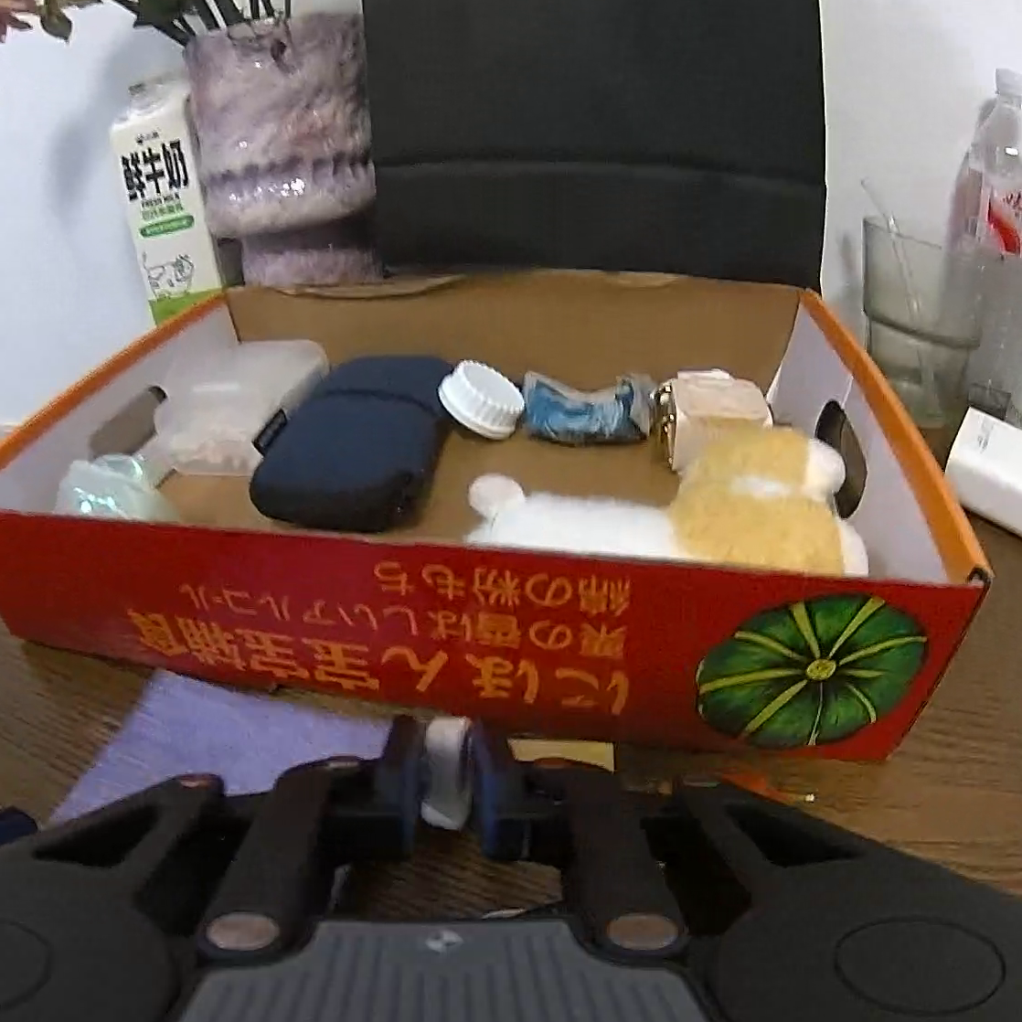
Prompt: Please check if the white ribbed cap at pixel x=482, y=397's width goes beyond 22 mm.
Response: yep

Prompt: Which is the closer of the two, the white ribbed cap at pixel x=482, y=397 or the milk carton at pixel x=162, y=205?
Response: the white ribbed cap

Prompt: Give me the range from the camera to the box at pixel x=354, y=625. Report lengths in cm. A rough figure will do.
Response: roughly 17 cm

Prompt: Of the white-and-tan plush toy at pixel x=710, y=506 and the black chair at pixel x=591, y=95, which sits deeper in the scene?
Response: the black chair

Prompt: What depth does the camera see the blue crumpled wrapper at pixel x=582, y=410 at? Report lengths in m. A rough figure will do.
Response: roughly 0.30 m

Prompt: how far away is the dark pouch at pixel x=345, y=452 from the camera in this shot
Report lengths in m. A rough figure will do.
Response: roughly 0.27 m

